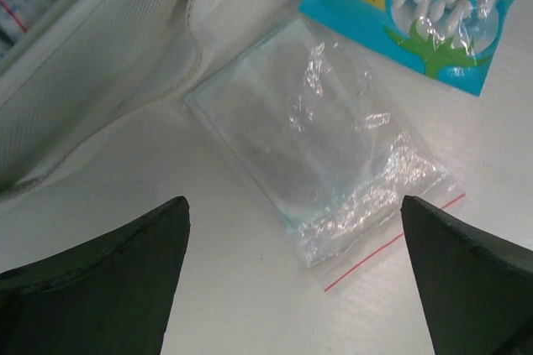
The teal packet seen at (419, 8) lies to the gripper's right.
